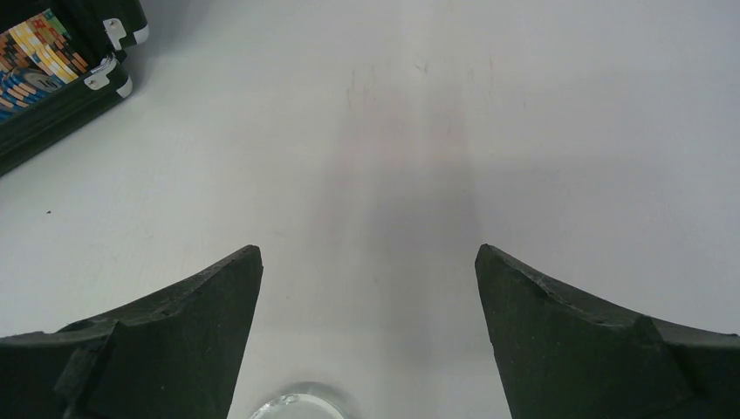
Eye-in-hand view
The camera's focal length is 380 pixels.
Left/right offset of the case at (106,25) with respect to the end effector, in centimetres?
left by 18.4 centimetres
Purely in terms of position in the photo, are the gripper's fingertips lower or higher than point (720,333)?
higher
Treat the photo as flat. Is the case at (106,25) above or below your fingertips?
above
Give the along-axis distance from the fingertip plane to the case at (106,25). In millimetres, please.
about 183 millimetres
